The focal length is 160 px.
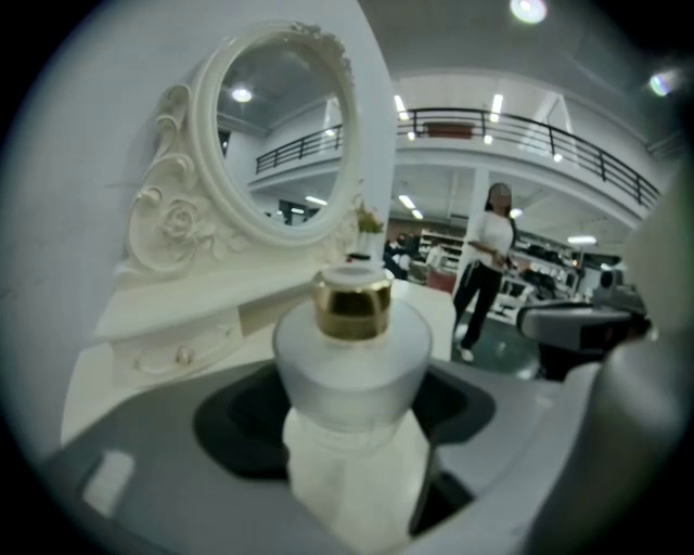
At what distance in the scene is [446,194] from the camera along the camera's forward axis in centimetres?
357.5

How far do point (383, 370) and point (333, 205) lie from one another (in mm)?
525

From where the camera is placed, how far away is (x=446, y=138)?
6.530 ft

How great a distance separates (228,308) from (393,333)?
210mm

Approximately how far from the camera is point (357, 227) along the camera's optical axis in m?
0.636

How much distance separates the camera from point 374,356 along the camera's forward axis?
0.234 feet

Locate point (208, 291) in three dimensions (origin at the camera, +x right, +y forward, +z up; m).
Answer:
(-0.200, 0.193, -0.020)

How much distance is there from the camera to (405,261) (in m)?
3.669

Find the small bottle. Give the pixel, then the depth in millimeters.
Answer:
[350,348], 74 millimeters

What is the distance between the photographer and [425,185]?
11.261 ft

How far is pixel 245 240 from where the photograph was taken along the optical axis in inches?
11.53

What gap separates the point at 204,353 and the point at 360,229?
66.2cm

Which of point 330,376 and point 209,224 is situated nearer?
point 330,376

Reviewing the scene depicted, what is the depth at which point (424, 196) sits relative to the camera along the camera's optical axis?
4.026m

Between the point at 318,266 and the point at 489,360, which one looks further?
the point at 489,360

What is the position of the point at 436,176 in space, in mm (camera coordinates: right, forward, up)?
(1804, 2789, 2073)

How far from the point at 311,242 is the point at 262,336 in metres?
0.276

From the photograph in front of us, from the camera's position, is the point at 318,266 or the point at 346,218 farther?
the point at 346,218
